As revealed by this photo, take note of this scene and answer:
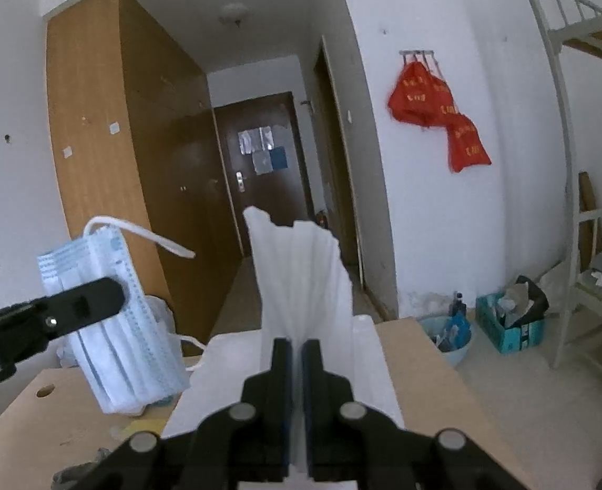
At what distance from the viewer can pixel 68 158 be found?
147.2 centimetres

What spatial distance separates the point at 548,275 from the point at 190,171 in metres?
2.655

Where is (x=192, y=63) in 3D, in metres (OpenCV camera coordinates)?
(-1.147, -1.967, 2.939)

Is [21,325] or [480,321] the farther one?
[480,321]

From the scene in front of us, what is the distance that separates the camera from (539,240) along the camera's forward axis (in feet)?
5.341

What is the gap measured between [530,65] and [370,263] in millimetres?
1744

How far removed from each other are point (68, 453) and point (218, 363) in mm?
362

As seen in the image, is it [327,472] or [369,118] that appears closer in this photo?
[327,472]

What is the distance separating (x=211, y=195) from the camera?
306.3 centimetres

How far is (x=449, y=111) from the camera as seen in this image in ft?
4.407

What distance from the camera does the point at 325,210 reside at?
404.1cm

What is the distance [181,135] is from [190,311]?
1408 mm

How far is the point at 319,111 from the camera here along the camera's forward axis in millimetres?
2928

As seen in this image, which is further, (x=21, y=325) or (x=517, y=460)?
(x=517, y=460)

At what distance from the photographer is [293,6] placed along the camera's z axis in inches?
88.57

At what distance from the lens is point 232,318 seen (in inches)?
96.63

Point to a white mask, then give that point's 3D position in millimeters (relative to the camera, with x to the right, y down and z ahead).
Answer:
(303, 275), at (1, 14, 147)

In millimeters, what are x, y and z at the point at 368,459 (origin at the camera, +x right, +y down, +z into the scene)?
(15, 47, 59)
